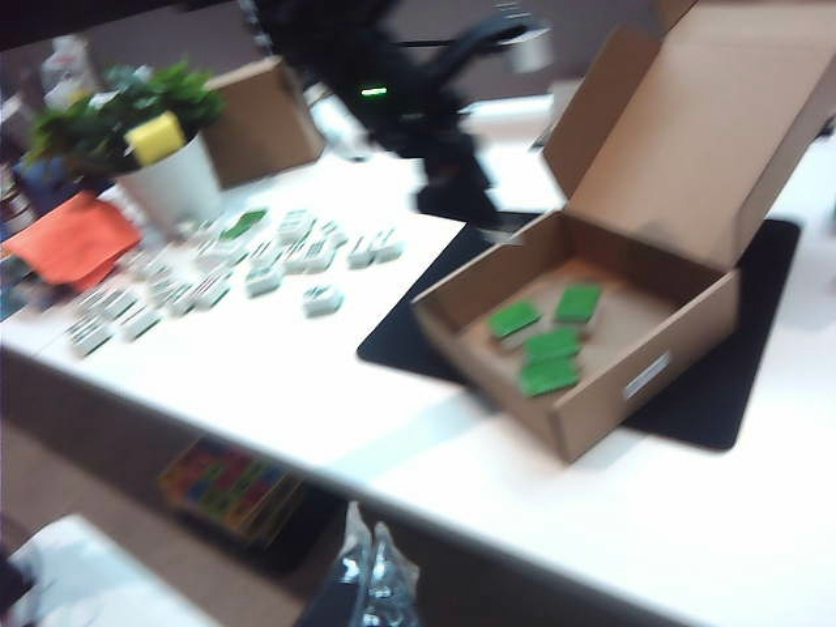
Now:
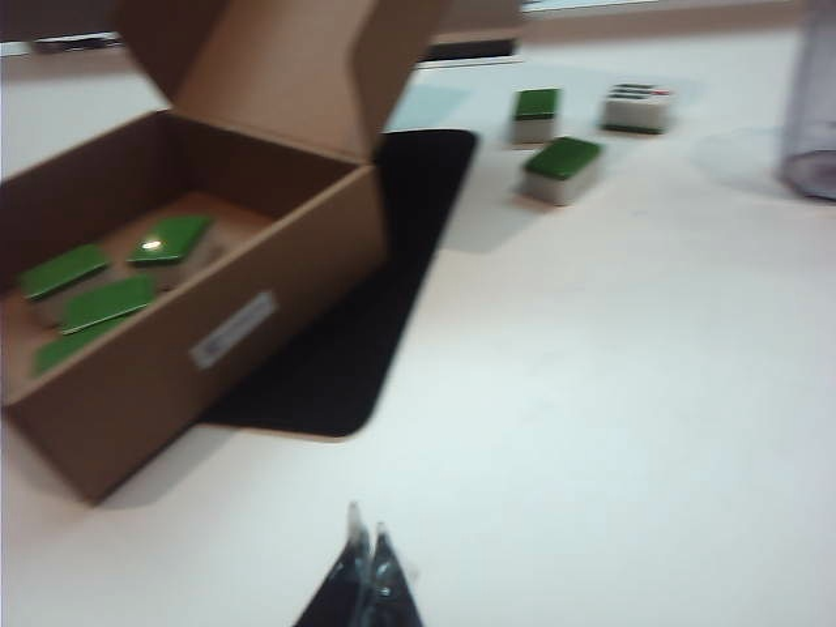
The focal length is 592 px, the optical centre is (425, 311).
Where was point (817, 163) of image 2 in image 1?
out of view
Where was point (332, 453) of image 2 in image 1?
[715, 459]
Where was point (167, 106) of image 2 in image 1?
[564, 202]
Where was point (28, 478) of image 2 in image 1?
[521, 444]
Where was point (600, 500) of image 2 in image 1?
out of view
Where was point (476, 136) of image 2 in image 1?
[800, 227]
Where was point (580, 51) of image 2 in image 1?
out of view
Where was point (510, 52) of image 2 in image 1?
[830, 131]
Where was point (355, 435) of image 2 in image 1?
[729, 450]
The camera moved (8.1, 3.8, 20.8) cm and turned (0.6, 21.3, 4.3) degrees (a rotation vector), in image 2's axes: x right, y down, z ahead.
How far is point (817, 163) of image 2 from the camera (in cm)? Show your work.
Match in image 1: out of view, so can't triangulate
Depth ~ 31.8 cm
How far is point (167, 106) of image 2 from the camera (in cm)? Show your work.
Match in image 1: (564, 202)
Lens distortion: small
Corrected for the turn = (564, 202) rotated by (-0.6, -21.3, -4.3) degrees = (333, 208)
Parallax in x = 333 - 167 = 166 px
Pixels from centre = 333 - 425 = -92 px
Depth = (focal length * move right - pixels from centre * move ahead) / parallax = (592 * 8.1 - (-92) * 20.8) / 166 = (4795.2 - (-1913.6)) / 166 = 6708.8 / 166 = 40.4 cm
